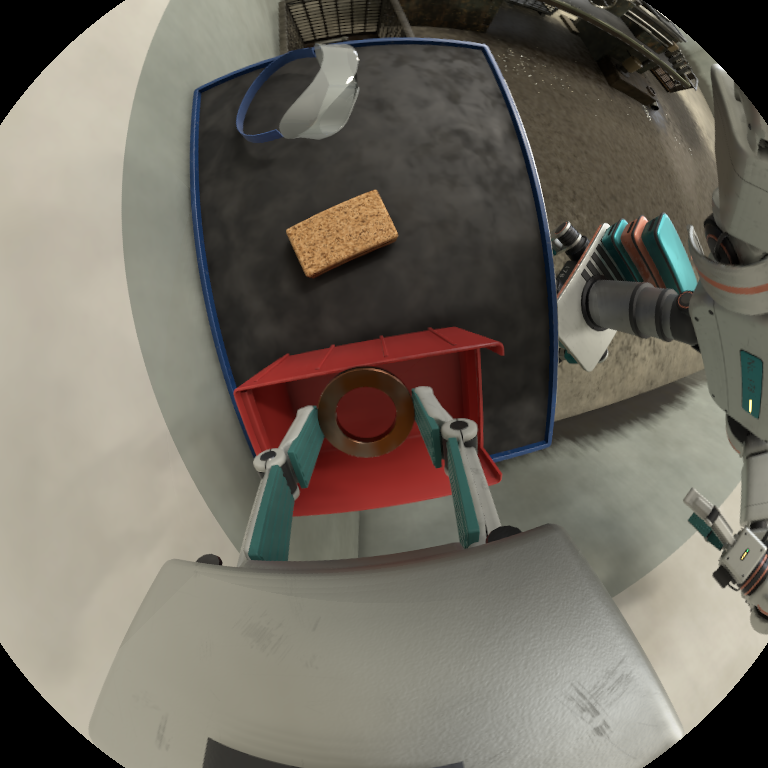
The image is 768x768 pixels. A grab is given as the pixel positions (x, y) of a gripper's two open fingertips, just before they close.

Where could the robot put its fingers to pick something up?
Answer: [[328, 206], [357, 267]]

